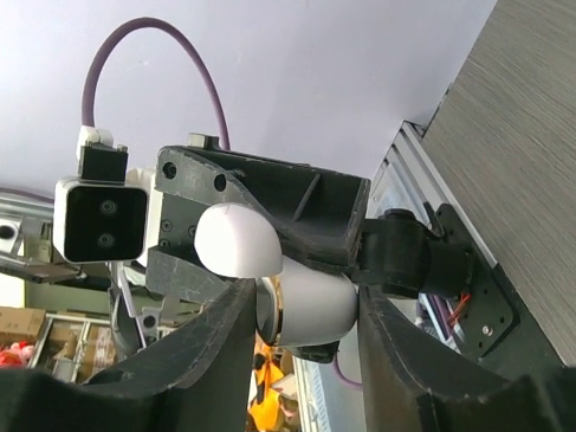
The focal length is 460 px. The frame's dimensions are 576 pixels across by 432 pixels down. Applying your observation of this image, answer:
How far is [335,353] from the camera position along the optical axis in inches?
5.87

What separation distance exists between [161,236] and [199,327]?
150mm

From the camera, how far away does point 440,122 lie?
2.133 feet

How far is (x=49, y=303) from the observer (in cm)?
424.8

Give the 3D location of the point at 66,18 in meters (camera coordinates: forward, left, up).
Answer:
(0.611, 0.280, 0.250)

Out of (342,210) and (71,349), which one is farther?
(71,349)

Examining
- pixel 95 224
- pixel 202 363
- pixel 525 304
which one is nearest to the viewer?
pixel 202 363

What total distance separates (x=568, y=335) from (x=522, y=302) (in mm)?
63

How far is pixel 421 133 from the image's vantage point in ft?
2.42

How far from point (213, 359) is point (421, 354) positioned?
38 millimetres

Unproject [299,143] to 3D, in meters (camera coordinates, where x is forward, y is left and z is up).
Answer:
(0.761, -0.020, 0.117)

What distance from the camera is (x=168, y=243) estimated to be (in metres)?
0.24

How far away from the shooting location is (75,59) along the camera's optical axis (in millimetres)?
644

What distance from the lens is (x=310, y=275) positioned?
13.5cm

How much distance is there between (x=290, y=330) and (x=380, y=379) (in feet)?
0.13

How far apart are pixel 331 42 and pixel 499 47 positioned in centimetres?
22.8

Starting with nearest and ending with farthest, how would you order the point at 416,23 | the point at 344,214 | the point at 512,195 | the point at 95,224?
the point at 344,214 < the point at 95,224 < the point at 512,195 < the point at 416,23

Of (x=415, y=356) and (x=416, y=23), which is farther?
(x=416, y=23)

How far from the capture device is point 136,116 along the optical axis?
2.317ft

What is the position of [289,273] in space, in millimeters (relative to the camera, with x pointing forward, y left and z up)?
(132, 0, -17)

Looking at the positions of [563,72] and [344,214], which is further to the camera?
[563,72]

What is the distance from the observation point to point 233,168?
222mm

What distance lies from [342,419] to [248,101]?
538 mm
